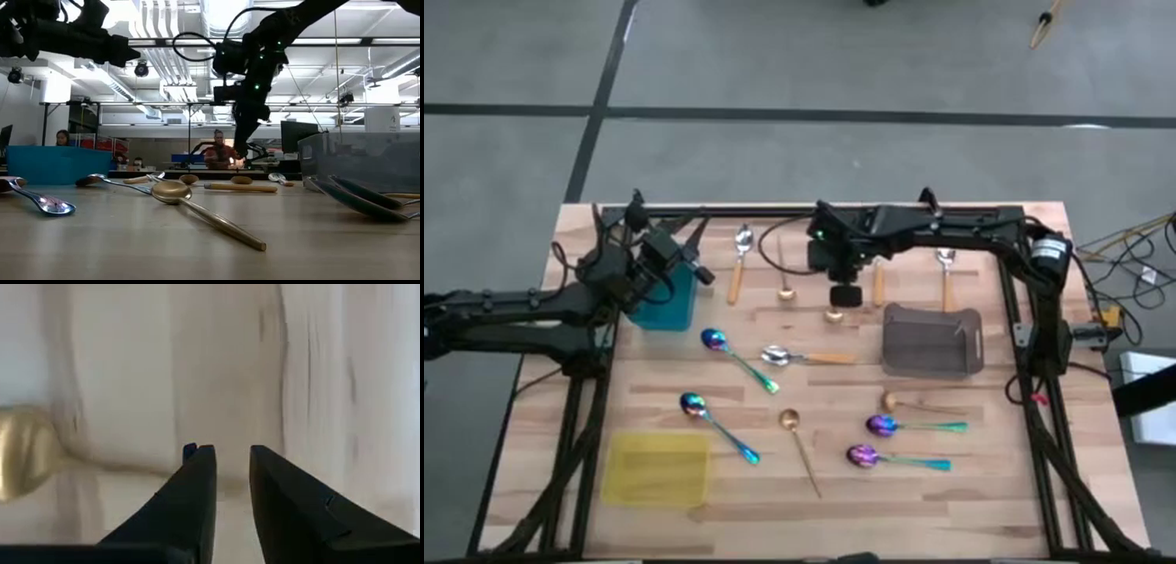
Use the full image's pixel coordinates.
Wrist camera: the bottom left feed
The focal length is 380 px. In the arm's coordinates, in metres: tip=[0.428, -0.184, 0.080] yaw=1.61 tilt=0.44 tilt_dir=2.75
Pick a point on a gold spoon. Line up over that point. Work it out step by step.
Gold spoon: at (6, 452)
Going straight down, the gripper lands at: (195, 443)
Gap right in the image ≈ -0.083 m
Gap up in the image ≈ -0.003 m
Image right, in the arm's axes = (cos(yaw), sin(yaw)) = (cos(1.61), sin(1.61)) = (-0.039, 0.999)
Image up, in the arm's axes = (-sin(yaw), cos(yaw)) = (-0.999, -0.039)
Move = gap right × image right + gap up × image up = -0.083 × (-0.039, 0.999) + (-0.003) × (-0.999, -0.039) = (0.006, -0.083) m
New position = tip + move = (0.428, -0.184) + (0.006, -0.083) = (0.434, -0.267) m
Distance to move = √(0.006² + (-0.083)²) = 0.083 m
Lined up already (within 0.02 m)? 0.083 ≥ 0.02, so no
